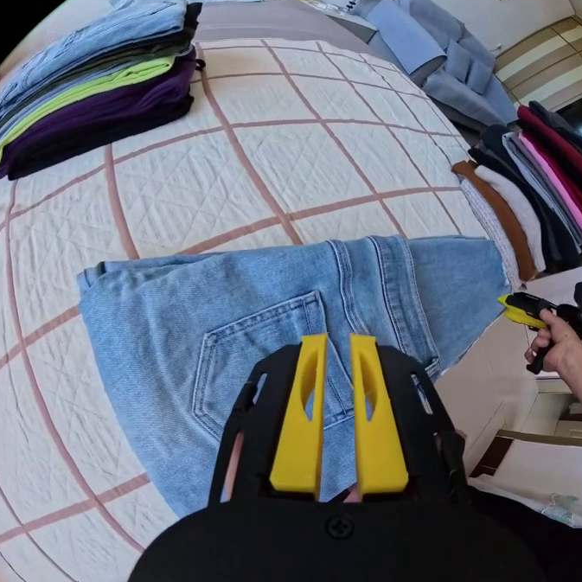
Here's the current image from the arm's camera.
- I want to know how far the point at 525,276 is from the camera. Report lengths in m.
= 0.505
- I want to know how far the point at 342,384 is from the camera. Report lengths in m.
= 0.258
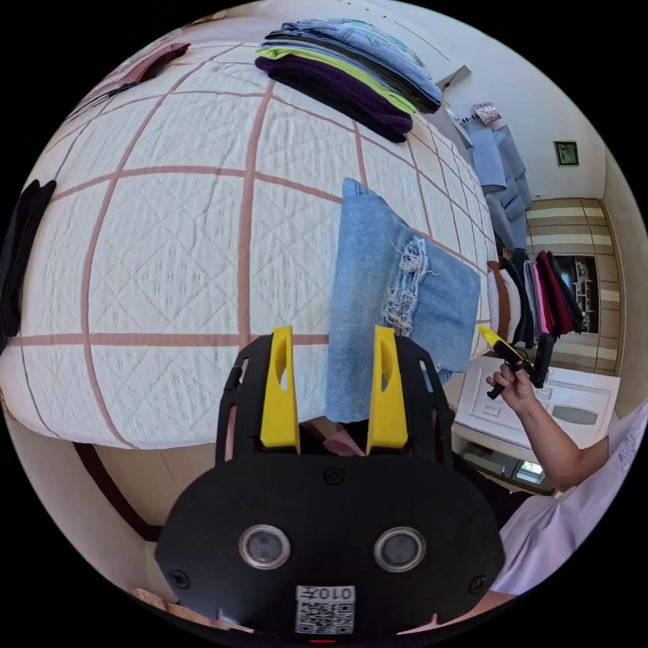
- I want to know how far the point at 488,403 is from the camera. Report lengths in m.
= 1.968
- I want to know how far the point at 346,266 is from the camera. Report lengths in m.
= 0.242
